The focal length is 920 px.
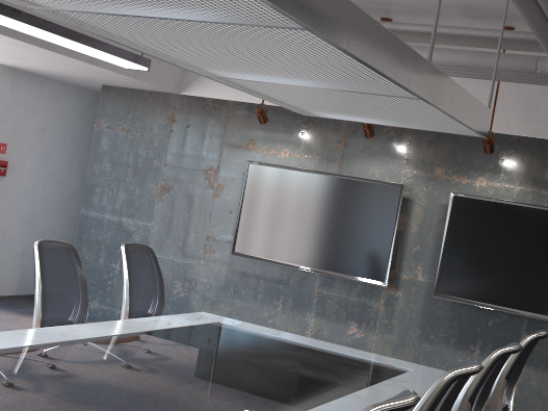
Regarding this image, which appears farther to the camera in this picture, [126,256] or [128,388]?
[126,256]

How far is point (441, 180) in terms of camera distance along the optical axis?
27.9 ft

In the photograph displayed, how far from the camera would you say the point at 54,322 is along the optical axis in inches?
215

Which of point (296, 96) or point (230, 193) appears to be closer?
point (296, 96)

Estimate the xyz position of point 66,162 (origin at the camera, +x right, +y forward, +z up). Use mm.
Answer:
(-2530, 11094, 518)

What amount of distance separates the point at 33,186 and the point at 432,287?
15.9 feet

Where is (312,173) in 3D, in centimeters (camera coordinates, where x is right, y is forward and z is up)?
(37, 886, 31)

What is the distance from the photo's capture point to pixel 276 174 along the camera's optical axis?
29.6ft

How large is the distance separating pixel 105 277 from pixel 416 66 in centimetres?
601

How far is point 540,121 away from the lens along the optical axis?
26.9 ft

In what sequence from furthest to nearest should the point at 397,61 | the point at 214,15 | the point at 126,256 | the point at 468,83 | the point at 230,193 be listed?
the point at 230,193, the point at 468,83, the point at 126,256, the point at 397,61, the point at 214,15

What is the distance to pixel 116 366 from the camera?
432 cm

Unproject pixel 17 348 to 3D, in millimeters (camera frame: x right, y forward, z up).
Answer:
(-1222, 4335, -678)

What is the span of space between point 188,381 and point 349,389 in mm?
936

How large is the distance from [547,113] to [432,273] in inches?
68.0

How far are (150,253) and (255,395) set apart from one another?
8.24 ft

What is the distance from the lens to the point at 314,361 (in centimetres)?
543

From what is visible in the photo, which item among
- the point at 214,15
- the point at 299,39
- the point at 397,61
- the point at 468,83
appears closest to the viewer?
the point at 214,15

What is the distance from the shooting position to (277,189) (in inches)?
355

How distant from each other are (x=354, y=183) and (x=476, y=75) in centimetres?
203

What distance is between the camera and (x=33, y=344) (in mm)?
4454

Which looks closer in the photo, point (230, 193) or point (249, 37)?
point (249, 37)

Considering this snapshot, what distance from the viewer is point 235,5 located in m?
3.28
